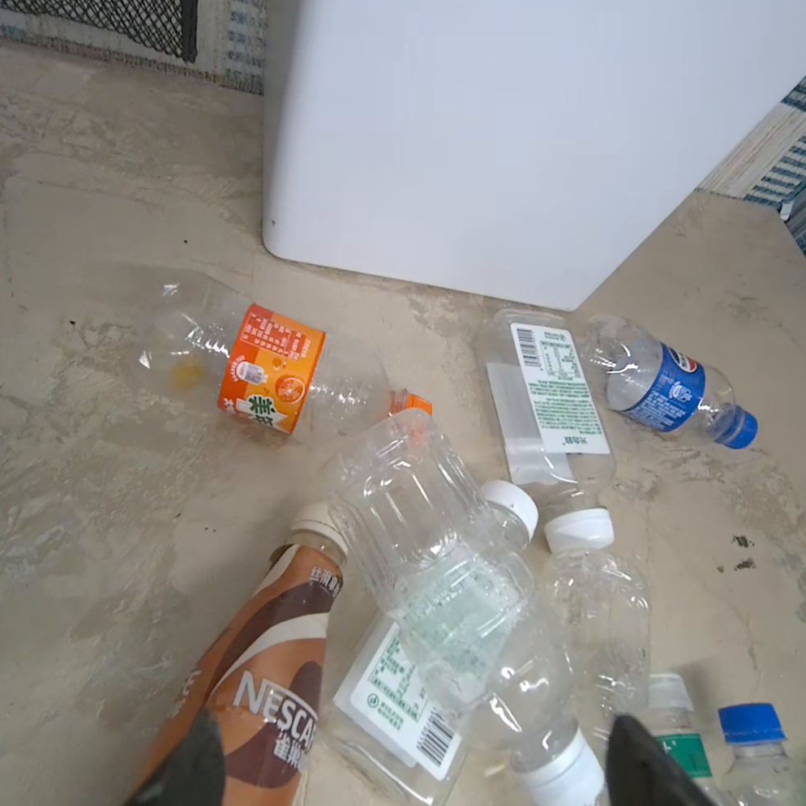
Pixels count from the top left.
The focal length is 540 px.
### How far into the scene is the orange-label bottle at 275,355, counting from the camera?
272 mm.

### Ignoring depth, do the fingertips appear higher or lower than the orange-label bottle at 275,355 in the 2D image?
Lower.

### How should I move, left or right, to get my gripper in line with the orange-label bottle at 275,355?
Left.

